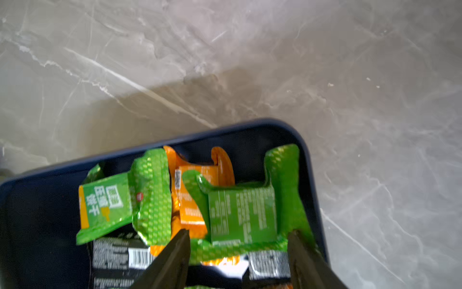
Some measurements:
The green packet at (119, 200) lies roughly 8.9cm from the fingertips.
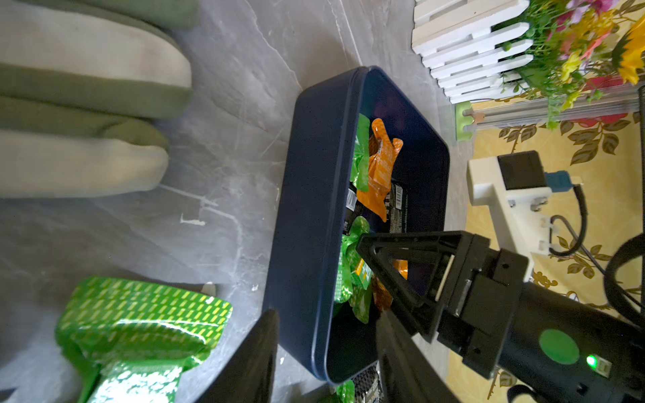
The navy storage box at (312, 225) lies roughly 5.6cm from the fingertips.
